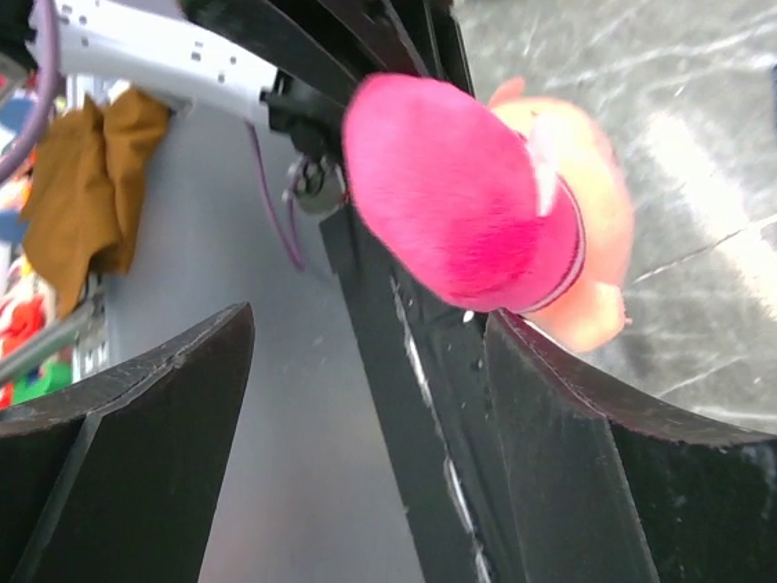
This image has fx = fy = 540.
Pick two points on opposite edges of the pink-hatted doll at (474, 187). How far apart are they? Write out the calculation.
Actual size ≈ 11.7 cm
Endpoints: (344, 137), (631, 248)
Size in the image = √((631 - 344)² + (248 - 137)²) = 308 px
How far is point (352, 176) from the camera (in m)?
0.187
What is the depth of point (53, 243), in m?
0.780
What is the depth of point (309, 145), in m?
0.484
